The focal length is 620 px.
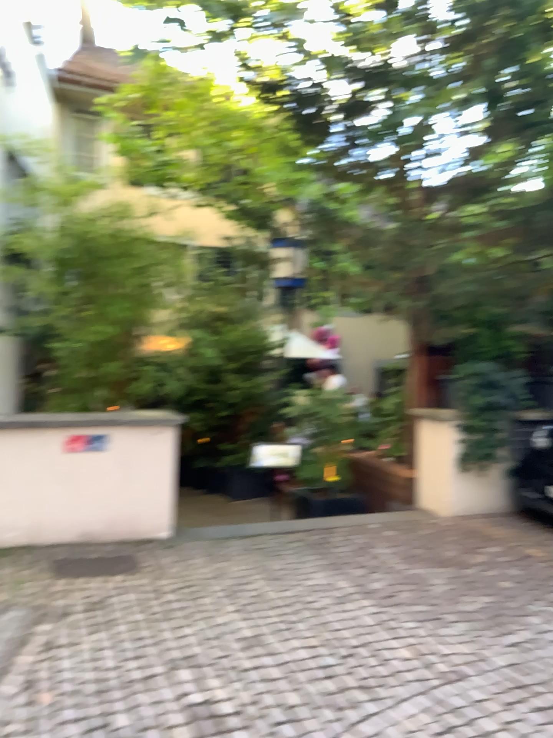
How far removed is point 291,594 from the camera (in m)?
3.69

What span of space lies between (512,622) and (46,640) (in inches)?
98.1

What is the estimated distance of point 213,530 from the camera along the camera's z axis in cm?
477

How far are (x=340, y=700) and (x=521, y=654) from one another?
3.58ft

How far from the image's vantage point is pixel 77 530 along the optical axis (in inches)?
174

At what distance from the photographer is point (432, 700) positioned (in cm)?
266

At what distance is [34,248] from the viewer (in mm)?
4699

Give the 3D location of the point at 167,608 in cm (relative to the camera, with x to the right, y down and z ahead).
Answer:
(-59, 134, 338)

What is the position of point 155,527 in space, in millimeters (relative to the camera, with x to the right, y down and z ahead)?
(-886, 1231, 4590)

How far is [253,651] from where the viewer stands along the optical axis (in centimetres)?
296

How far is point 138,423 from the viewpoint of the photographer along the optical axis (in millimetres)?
4566

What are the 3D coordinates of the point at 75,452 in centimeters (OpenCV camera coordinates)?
(-141, 64, 437)

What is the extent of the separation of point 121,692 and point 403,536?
2875mm

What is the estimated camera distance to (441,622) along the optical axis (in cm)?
344

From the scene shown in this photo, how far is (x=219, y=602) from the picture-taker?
11.5 ft
